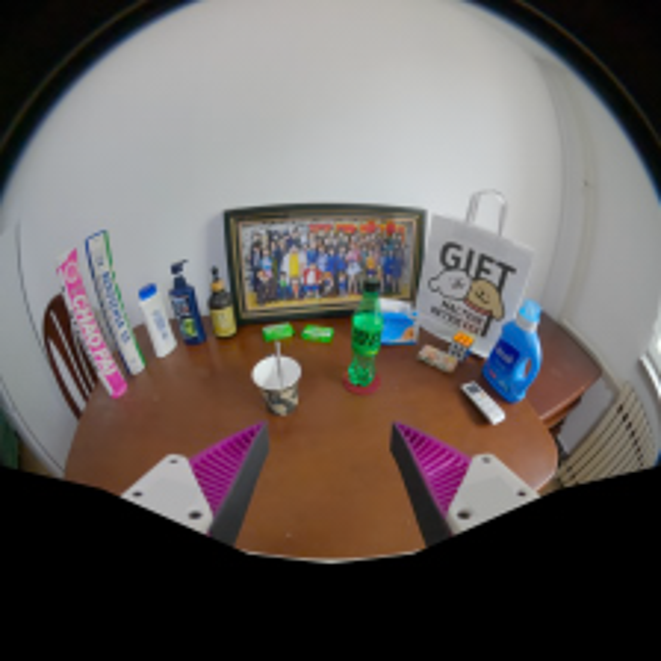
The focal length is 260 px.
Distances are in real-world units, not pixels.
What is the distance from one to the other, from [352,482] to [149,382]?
1.827 ft

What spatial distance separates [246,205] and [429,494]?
0.79m

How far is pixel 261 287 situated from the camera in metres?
0.75

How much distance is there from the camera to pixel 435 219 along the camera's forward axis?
0.62 meters

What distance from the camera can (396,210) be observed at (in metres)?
0.71

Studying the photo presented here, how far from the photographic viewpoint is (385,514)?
329 millimetres

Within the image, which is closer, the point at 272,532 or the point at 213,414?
the point at 272,532

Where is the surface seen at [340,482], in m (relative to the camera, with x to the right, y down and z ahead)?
(0.017, 0.260, 0.385)

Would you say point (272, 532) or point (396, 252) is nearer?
point (272, 532)

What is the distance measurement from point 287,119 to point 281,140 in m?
0.07

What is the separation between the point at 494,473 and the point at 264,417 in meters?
0.48

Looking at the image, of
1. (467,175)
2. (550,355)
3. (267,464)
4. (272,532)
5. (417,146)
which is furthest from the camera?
(550,355)

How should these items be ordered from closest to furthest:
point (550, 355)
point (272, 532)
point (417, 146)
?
point (272, 532) < point (417, 146) < point (550, 355)

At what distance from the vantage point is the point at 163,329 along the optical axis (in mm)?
611

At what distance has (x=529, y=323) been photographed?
1.454 ft

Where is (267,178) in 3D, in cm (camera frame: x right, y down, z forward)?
(-18.6, -44.1, 64.4)

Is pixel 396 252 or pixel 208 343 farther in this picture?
pixel 396 252

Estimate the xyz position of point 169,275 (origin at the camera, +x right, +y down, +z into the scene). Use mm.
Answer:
(-535, -179, 723)

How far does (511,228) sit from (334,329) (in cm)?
92.4

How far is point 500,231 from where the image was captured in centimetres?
50.3

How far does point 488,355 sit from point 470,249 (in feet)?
1.00

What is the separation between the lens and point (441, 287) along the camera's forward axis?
68.9 centimetres

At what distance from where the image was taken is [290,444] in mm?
449
